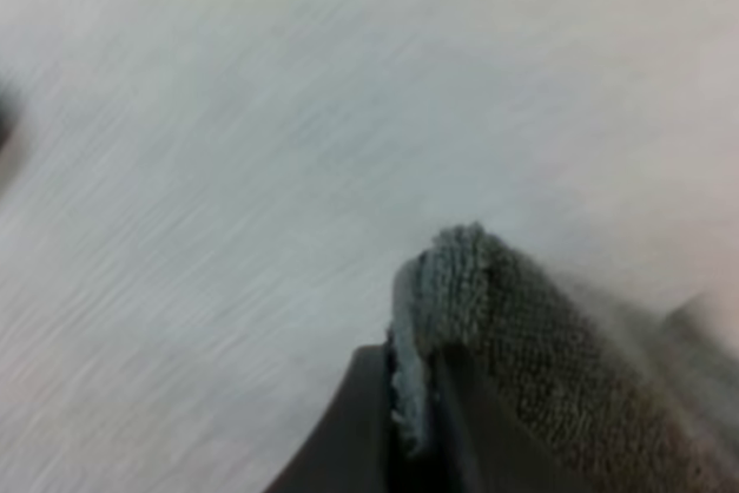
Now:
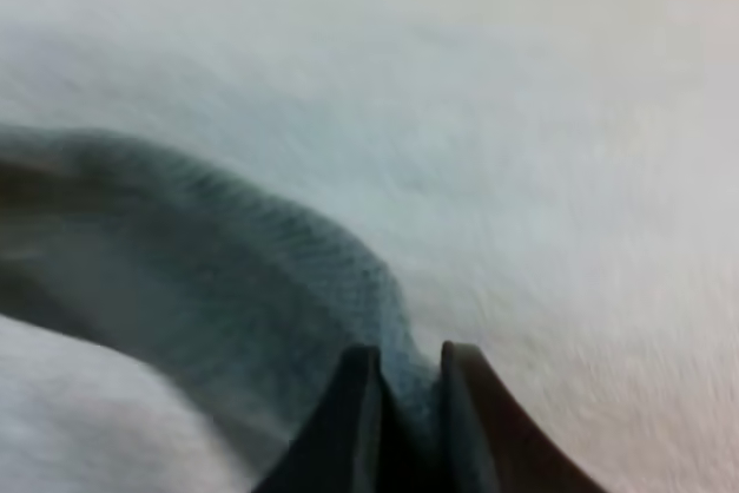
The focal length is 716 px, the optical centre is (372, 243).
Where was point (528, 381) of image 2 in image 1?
out of view
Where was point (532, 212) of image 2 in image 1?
out of view
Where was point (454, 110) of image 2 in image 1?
out of view
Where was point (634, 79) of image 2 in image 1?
out of view
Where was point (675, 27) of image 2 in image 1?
out of view
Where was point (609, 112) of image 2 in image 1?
out of view
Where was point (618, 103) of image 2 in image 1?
out of view
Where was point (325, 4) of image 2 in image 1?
out of view
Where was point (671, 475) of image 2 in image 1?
out of view
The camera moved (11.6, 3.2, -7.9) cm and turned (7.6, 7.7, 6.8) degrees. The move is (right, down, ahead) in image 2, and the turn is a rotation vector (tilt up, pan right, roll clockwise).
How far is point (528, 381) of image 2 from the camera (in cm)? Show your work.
Same point in image 1: out of view, so can't triangulate
Estimated depth ≈ 41.2 cm
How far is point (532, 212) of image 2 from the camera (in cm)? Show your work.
Same point in image 1: out of view, so can't triangulate
Estimated depth ≈ 45.6 cm
